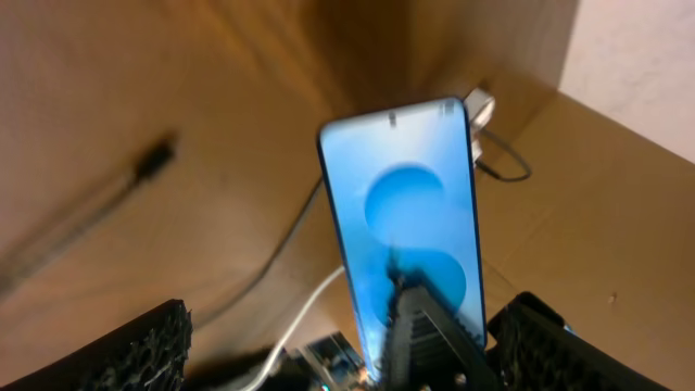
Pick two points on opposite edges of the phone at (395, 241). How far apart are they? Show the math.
True size ≈ 7.3 cm
Edge pixels: (342, 253), (477, 225)
Size in pixels = √((477 − 342)² + (253 − 225)²) = 138 px
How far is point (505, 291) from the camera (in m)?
0.78
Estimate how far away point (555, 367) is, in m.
0.07
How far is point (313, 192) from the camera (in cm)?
35.8
